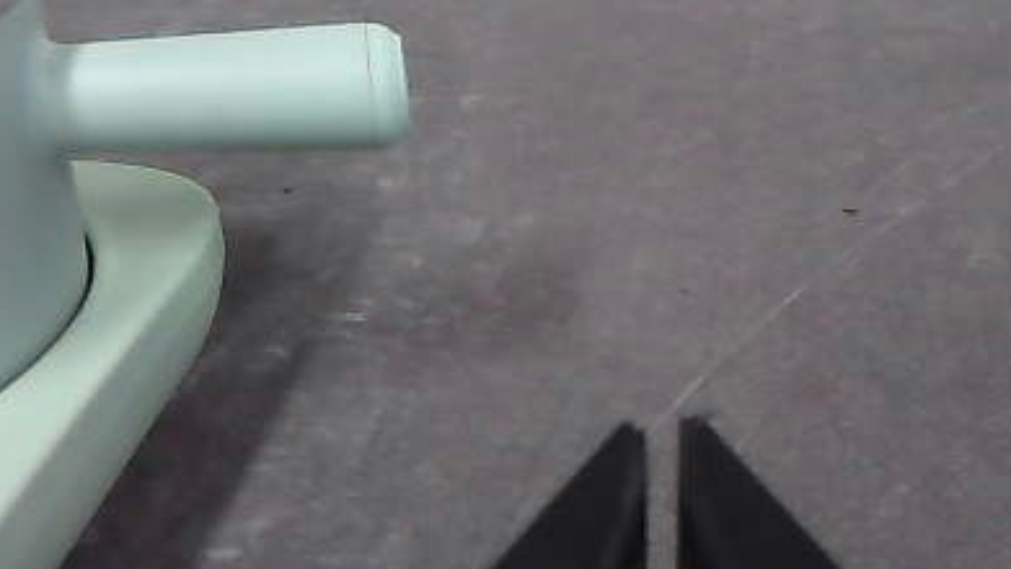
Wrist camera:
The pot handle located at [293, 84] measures 27 mm across.
